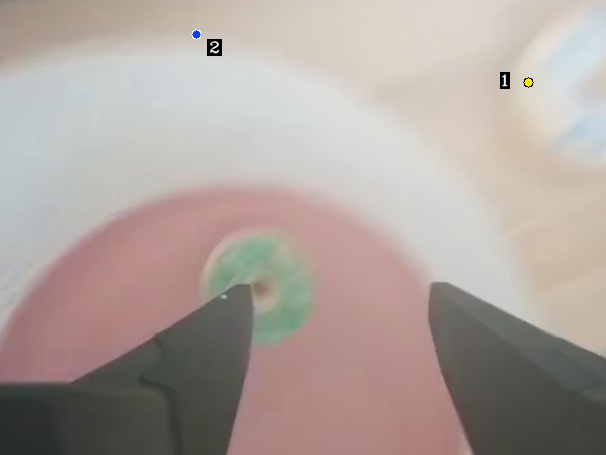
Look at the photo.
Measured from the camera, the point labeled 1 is 0.21 meters away.
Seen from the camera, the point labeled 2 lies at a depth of 0.21 meters.
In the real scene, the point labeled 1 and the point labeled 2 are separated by 0.16 meters, point to point.
